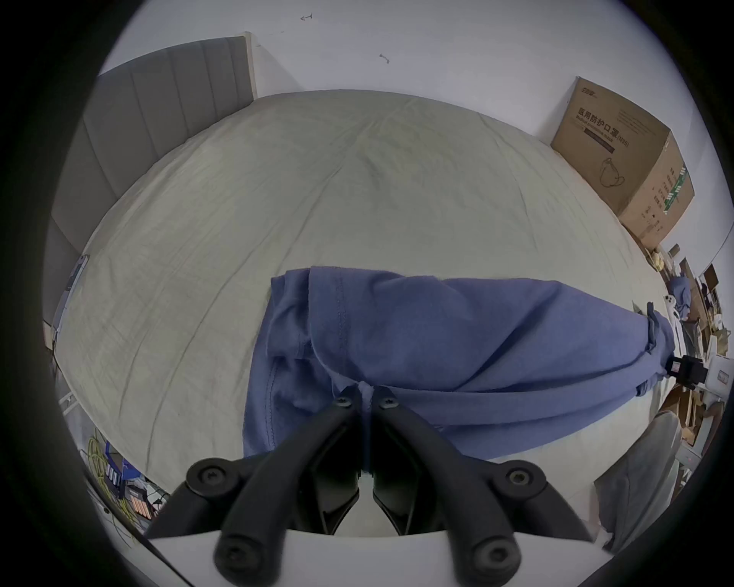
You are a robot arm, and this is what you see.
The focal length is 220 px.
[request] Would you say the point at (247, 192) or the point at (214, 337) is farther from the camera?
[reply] point at (247, 192)
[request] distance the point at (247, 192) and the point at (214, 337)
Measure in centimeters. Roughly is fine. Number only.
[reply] 17
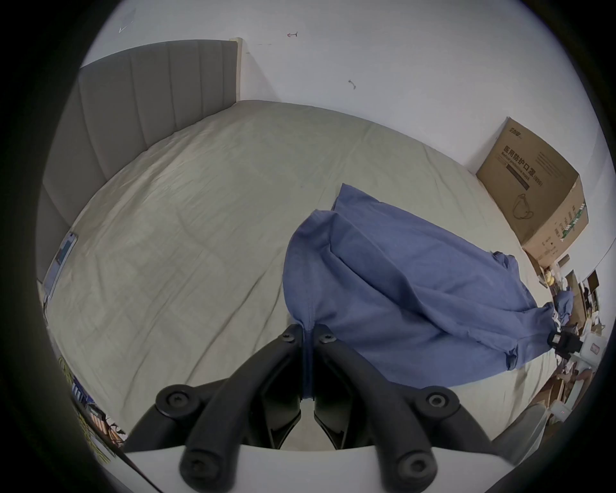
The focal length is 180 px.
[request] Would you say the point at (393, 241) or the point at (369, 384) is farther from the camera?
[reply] point at (393, 241)
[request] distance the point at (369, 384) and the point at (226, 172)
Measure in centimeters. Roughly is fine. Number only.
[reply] 36
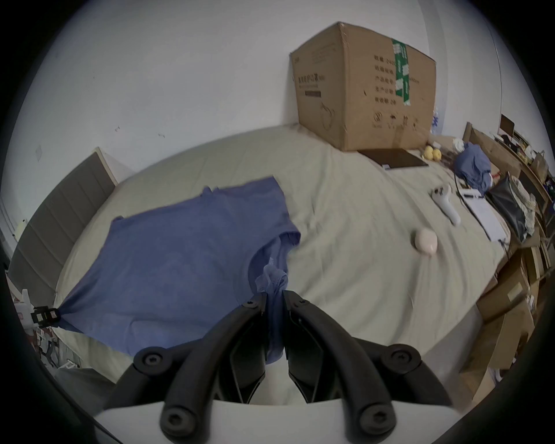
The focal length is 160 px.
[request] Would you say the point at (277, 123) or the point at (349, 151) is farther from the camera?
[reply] point at (277, 123)
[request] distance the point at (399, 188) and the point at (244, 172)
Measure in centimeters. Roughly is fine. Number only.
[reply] 46
